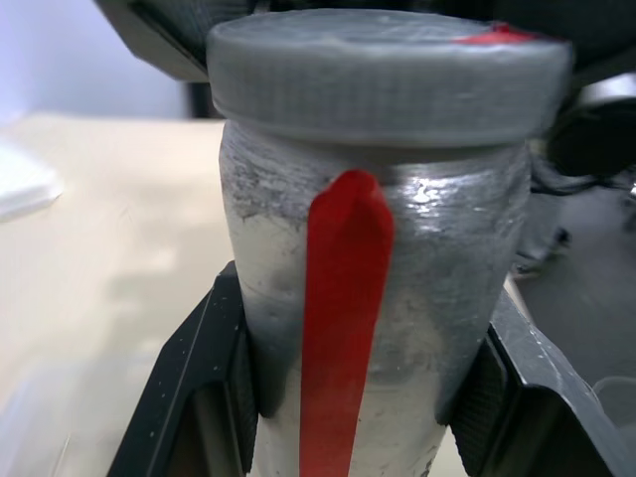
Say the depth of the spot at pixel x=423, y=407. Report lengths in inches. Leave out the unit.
2.5

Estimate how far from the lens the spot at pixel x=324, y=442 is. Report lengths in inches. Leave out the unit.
2.6

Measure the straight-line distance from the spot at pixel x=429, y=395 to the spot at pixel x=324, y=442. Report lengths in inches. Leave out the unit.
0.8

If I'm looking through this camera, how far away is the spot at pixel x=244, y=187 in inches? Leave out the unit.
2.2

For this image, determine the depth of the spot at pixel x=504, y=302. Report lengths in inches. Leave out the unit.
2.7

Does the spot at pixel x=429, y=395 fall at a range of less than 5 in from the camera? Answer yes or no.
yes

